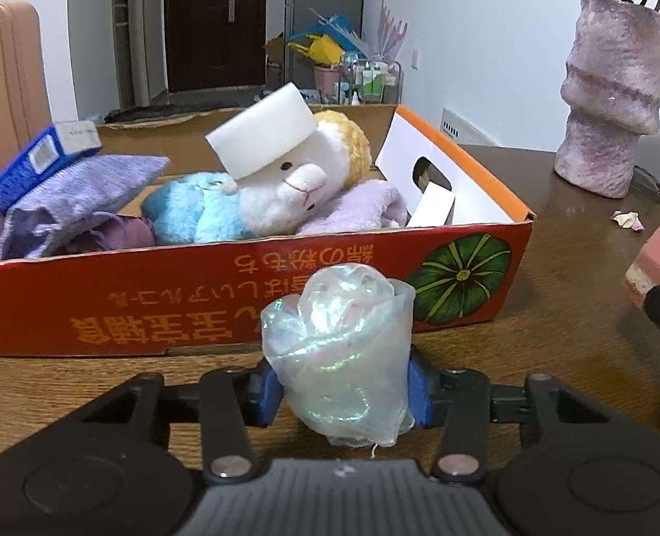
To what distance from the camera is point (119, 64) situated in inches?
109.52

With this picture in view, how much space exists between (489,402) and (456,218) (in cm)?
17.7

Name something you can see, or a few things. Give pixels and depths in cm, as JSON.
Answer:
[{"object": "white plush toy", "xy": [291, 191], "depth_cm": 20.7}, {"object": "white foam block", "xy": [265, 136], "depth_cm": 19.6}, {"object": "orange cardboard box", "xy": [223, 295], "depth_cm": 17.0}, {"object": "crumpled iridescent plastic bag", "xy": [343, 347], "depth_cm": 11.8}, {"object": "purple pouch", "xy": [83, 185], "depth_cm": 17.4}, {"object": "blue carton", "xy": [41, 157], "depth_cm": 18.1}]

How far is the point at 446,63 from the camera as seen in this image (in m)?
1.262

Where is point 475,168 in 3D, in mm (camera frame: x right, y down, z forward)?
(92, -63, 231)

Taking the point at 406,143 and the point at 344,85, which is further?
the point at 344,85

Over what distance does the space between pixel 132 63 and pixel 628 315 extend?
4.144m

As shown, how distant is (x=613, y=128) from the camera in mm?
340

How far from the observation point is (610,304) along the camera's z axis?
0.763ft

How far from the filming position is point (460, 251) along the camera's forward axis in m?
0.178

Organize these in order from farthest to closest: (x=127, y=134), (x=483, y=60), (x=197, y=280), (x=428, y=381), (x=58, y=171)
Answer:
(x=483, y=60), (x=127, y=134), (x=58, y=171), (x=197, y=280), (x=428, y=381)

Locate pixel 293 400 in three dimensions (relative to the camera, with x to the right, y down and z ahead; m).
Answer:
(-0.012, 0.044, 0.125)

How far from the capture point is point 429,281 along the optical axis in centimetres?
18.7

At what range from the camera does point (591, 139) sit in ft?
1.203

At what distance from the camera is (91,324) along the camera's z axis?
6.62 inches

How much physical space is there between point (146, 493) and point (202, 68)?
4.824 metres

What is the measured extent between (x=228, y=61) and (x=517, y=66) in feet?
13.217

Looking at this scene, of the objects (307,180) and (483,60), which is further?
(483,60)
